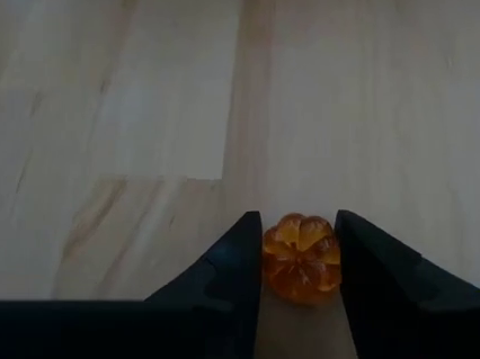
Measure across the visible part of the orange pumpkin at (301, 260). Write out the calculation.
Physical size: about 2.1 cm
Opposite edges: (301, 215), (301, 303)
Size in pixels = 303 - 215 = 88 px
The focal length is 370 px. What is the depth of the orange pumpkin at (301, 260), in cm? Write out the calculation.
Distance from the camera = focal length * physical size / size in pixels = 370 * 2.1 / 88 = 8.8 cm
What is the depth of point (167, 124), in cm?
11.7
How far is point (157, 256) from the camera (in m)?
0.100
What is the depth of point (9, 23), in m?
0.137
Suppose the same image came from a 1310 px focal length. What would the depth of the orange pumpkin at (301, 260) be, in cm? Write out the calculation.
Distance from the camera = focal length * physical size / size in pixels = 1310 * 2.1 / 88 = 31.3 cm
